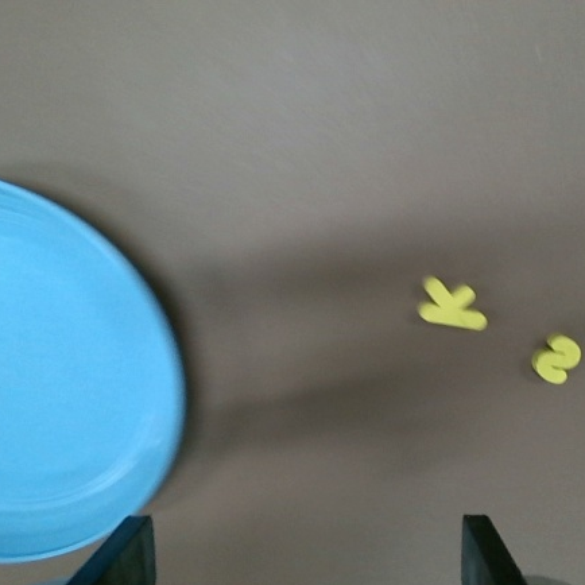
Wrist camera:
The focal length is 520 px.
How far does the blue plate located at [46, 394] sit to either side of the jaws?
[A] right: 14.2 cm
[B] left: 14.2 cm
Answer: B
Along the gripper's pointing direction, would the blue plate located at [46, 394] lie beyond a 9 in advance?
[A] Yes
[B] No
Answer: B
